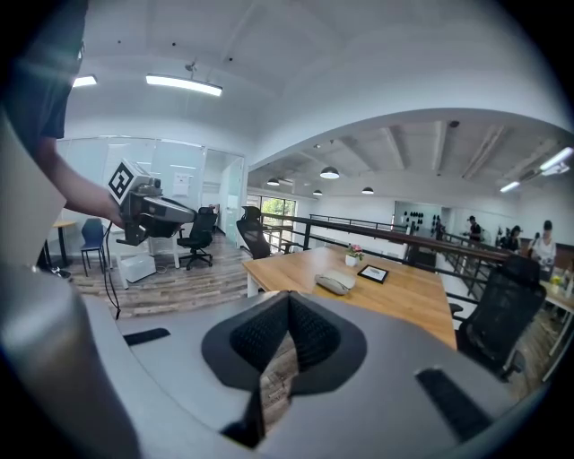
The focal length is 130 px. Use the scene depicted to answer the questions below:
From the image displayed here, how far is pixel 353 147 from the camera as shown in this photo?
13.189 feet

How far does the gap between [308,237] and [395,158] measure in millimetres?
5061

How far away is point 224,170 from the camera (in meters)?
3.783

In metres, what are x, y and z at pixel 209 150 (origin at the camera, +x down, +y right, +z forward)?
(-1.749, -1.799, 2.568)

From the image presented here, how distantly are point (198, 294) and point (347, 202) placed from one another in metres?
6.728

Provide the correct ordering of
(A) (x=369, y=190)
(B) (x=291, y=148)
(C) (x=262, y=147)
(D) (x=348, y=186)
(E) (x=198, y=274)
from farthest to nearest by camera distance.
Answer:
(D) (x=348, y=186), (A) (x=369, y=190), (C) (x=262, y=147), (B) (x=291, y=148), (E) (x=198, y=274)

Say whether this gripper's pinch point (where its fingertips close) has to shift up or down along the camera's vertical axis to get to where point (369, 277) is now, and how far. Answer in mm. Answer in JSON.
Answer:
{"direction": "down", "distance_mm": 227}

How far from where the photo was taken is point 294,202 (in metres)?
7.025

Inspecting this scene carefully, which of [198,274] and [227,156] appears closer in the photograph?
[198,274]

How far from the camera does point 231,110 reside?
2.576 metres

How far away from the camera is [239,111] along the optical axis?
8.829 feet

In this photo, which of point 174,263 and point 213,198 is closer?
point 174,263

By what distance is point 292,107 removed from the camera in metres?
2.009

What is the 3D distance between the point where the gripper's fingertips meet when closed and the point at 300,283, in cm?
53.5

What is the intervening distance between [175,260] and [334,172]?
394.9cm

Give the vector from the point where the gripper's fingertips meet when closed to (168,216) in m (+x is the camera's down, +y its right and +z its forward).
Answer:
(-0.072, -0.208, 0.087)

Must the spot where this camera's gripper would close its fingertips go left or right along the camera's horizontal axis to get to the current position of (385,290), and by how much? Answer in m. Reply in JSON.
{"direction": "right", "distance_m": 0.477}

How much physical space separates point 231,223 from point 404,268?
12.721 feet

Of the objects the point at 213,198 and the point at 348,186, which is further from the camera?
the point at 348,186

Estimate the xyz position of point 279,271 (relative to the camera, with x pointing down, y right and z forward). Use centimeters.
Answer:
(23.4, -5.1, 70.3)

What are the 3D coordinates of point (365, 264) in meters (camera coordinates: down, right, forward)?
(0.265, 0.538, 0.864)

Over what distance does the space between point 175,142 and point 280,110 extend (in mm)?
2291

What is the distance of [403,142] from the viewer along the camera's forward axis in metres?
3.059

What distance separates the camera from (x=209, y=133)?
243.6 cm

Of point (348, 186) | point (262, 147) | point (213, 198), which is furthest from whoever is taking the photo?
point (348, 186)

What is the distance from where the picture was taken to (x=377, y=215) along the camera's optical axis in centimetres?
537.4

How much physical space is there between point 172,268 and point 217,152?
265.9cm
